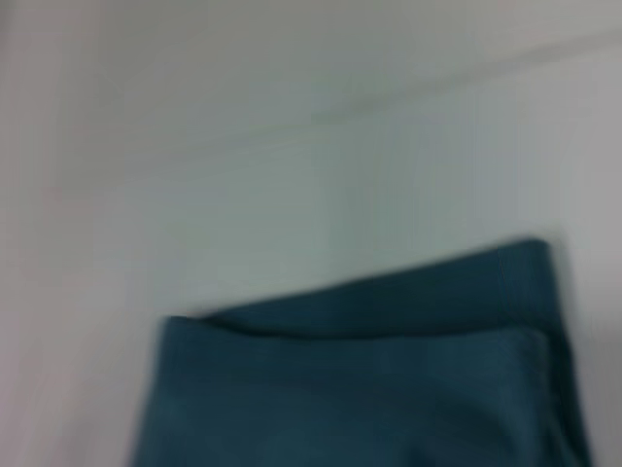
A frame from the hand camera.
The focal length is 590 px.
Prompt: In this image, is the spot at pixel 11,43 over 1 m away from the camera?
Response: no

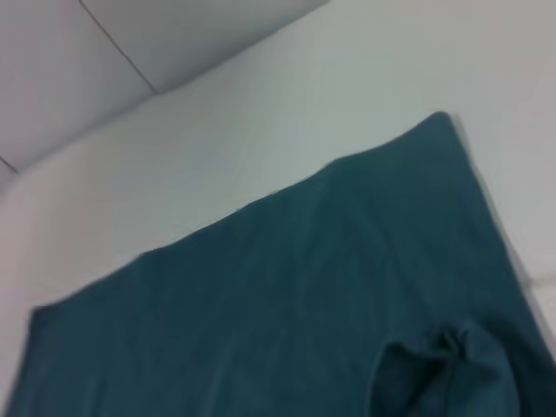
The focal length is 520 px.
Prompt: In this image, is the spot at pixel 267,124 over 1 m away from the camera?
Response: no

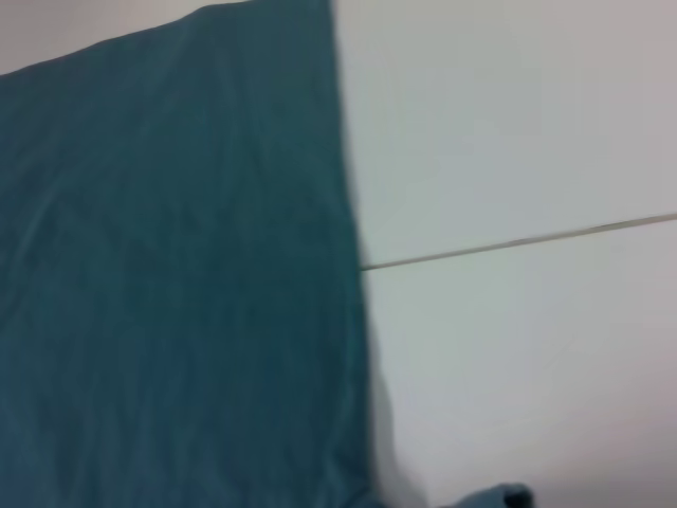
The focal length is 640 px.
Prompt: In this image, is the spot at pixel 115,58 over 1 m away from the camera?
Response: no

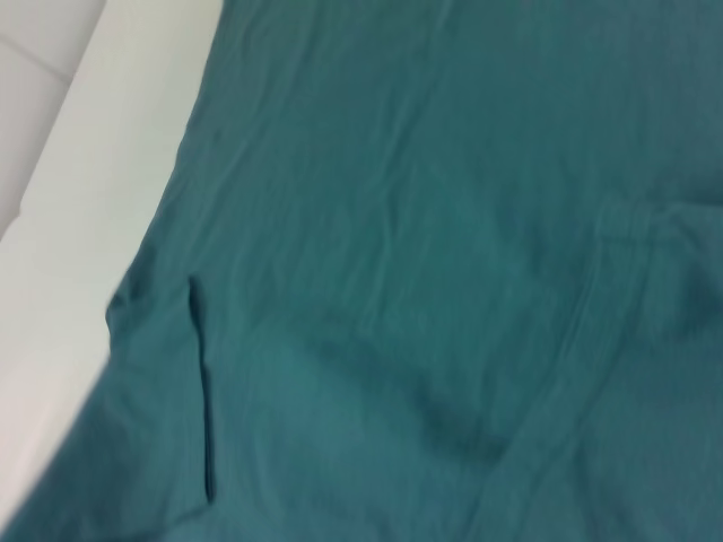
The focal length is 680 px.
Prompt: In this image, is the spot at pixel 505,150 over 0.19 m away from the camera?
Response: yes

